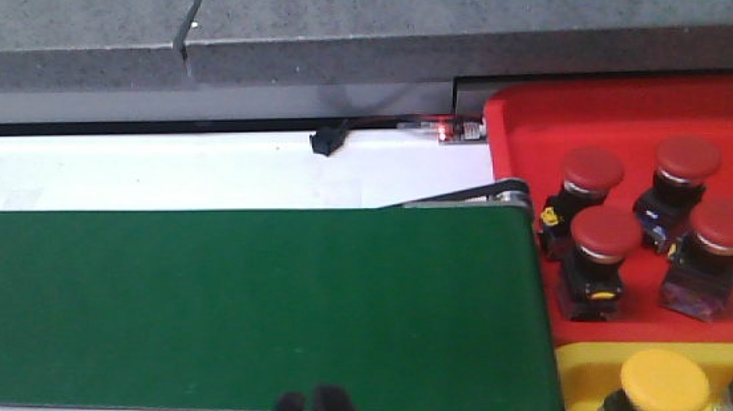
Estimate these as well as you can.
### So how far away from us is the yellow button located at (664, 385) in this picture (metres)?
It's 0.303 metres away.

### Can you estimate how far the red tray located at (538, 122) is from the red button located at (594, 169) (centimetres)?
I get 15.4 centimetres.

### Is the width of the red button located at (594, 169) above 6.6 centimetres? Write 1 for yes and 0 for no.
0

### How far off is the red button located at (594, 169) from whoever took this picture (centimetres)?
I'd estimate 40.5 centimetres.

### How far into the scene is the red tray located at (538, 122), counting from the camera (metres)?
It's about 0.546 metres away.

